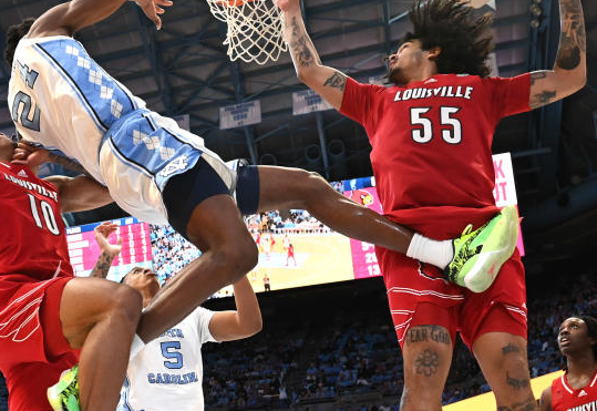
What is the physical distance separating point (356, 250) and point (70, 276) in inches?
778

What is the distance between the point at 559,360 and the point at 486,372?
21.0 meters

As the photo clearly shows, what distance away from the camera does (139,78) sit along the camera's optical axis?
80.0ft

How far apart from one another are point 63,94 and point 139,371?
256cm

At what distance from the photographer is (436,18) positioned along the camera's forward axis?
5.33m

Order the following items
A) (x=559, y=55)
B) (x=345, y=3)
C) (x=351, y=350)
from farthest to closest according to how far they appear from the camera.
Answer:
(x=351, y=350), (x=345, y=3), (x=559, y=55)

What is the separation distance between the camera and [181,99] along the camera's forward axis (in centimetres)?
2495

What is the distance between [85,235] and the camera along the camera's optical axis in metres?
24.9

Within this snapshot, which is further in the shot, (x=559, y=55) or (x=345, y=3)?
(x=345, y=3)

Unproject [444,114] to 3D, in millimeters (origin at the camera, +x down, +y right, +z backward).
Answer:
(-459, 739, -4746)

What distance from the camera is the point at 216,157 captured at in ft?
13.1

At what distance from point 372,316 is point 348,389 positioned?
4100mm

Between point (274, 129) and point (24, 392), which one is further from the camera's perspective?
point (274, 129)

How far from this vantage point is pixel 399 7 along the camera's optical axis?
75.3 ft

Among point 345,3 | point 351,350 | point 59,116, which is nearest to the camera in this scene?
point 59,116

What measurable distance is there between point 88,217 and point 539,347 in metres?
13.9

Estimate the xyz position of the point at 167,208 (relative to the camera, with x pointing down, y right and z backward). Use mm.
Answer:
(14, -532, -3738)

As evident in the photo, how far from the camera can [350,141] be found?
88.3ft

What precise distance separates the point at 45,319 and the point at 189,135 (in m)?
1.02

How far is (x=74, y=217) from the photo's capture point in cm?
2803

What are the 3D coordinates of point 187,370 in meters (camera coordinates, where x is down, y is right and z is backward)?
(1.11, -0.74, -6.14)

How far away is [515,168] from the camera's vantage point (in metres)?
27.6

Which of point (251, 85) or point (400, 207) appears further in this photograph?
point (251, 85)
